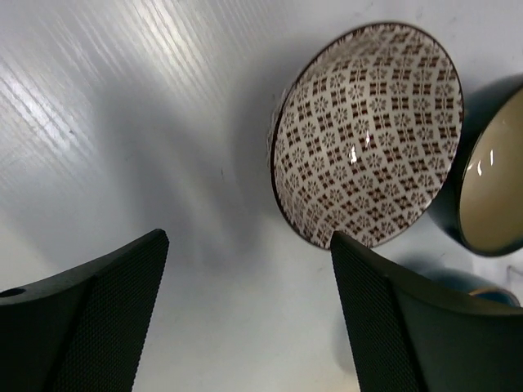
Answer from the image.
**Question:** Give the along-axis distance from the fingertip plane to the brown-patterned bowl at (365, 130). Use centimetres. Round it. Leave out the unit.
**Answer:** 9

**Question:** In image terms, is the brown-patterned bowl at (365, 130) left of the end effector? Write 1 for yes and 0 for no.
**Answer:** 0

